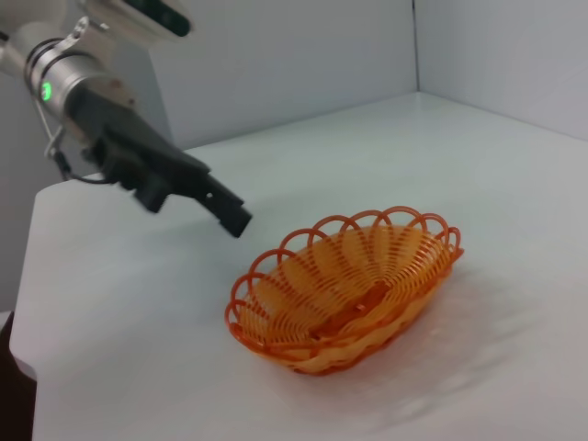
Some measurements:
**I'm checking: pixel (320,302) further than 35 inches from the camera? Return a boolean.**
False

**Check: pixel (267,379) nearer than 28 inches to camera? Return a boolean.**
True

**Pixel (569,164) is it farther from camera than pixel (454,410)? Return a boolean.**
True

